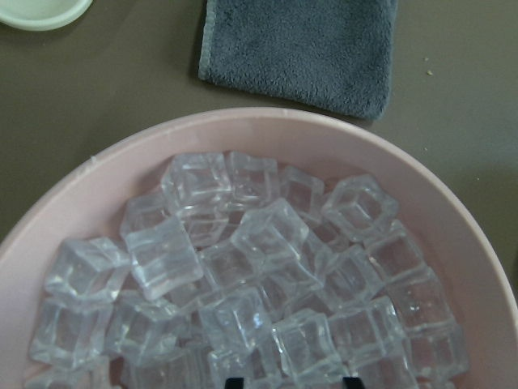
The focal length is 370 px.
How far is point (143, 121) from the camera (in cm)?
22.5
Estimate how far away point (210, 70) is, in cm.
22.4
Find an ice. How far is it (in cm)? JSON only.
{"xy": [57, 338], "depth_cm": 15.7}
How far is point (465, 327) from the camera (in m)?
0.170
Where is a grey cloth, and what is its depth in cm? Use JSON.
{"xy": [319, 53], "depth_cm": 24.0}
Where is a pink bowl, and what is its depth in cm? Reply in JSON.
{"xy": [82, 207], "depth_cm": 15.1}
